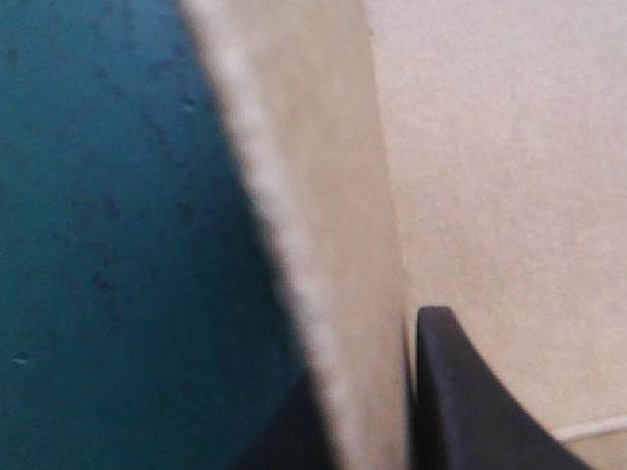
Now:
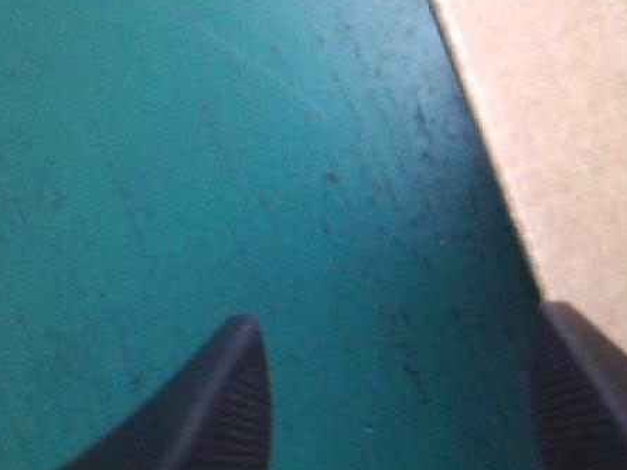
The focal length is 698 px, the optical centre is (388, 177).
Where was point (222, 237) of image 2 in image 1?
out of view
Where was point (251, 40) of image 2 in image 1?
out of view
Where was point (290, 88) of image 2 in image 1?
out of view
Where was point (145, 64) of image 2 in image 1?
out of view
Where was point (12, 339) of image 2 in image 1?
out of view
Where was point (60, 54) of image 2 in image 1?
out of view
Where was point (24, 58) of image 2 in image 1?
out of view
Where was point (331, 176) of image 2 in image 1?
out of view
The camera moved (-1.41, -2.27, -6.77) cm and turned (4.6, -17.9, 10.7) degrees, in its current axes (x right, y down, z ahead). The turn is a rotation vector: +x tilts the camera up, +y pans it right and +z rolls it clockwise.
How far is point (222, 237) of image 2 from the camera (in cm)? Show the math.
Same point in image 1: out of view, so can't triangulate
Depth ≈ 26.6 cm
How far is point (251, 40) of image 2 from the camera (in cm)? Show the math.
Same point in image 1: out of view, so can't triangulate
Depth ≈ 26.1 cm
